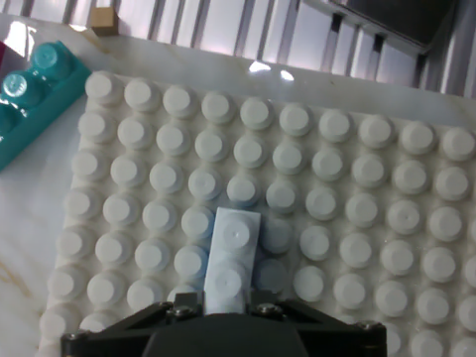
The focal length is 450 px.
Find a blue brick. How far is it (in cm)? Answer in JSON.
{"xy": [12, 118], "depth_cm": 35.5}
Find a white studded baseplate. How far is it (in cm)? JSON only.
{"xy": [400, 202], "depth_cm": 34.7}
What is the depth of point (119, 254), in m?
0.347
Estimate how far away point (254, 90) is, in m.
0.394
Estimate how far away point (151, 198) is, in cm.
35.9
